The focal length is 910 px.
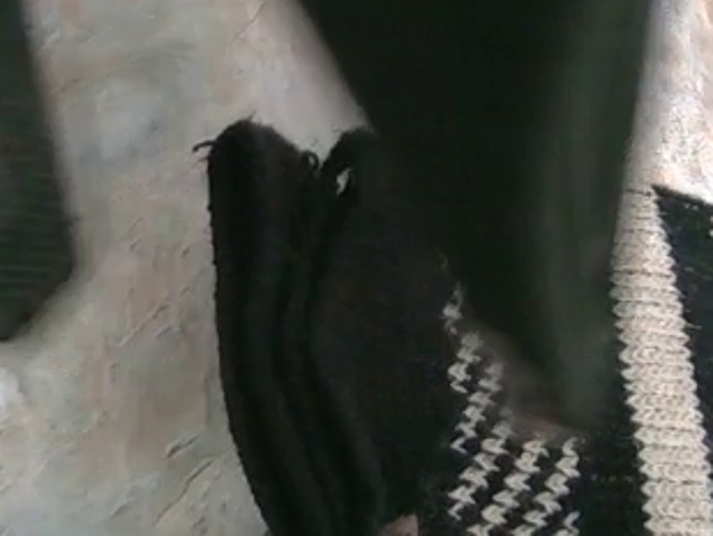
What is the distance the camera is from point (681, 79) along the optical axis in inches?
6.18

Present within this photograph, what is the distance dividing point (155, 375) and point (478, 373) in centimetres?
3.9

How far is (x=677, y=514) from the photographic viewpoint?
0.106 meters

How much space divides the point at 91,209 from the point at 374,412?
4.8cm

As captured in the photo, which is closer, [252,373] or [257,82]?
[252,373]

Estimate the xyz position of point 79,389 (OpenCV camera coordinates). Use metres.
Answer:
(-0.033, 0.014, 0.105)

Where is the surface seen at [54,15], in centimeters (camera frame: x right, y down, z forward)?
(-4.4, -3.6, 12.7)

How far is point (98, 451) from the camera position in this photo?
10.3 centimetres

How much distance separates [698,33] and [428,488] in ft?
0.352

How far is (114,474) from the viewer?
0.102 m

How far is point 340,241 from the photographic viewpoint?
101mm

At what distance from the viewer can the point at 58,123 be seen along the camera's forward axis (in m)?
0.120

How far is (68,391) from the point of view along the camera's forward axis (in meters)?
0.105

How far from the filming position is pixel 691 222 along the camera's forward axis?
0.434 ft

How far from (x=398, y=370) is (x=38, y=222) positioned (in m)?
0.044

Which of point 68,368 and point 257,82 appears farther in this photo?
point 257,82

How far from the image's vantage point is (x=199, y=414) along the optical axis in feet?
0.354

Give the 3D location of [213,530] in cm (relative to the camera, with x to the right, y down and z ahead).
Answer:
(-1.6, 3.0, 10.3)

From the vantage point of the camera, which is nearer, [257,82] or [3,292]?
[3,292]

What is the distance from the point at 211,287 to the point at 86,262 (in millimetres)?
16
